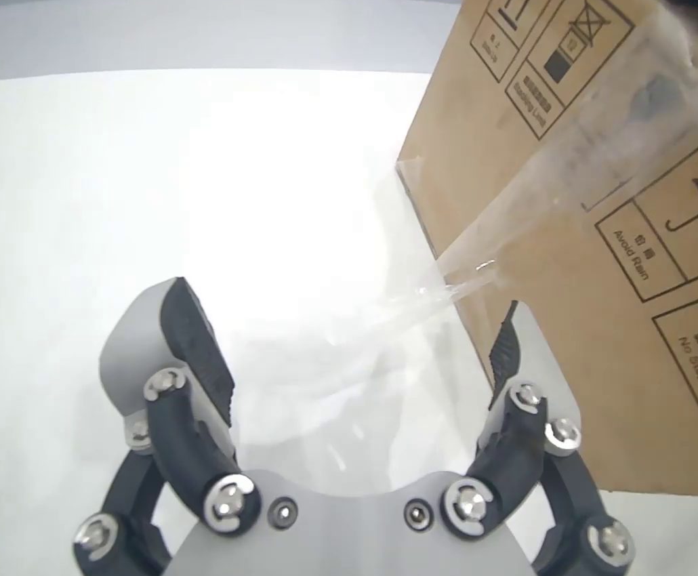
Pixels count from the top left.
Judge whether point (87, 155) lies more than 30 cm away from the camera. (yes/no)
No

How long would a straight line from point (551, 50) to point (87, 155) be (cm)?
Point (551, 50) and point (87, 155) are 26.7 cm apart.

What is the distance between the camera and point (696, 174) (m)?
The camera sees point (696, 174) at a depth of 0.086 m.

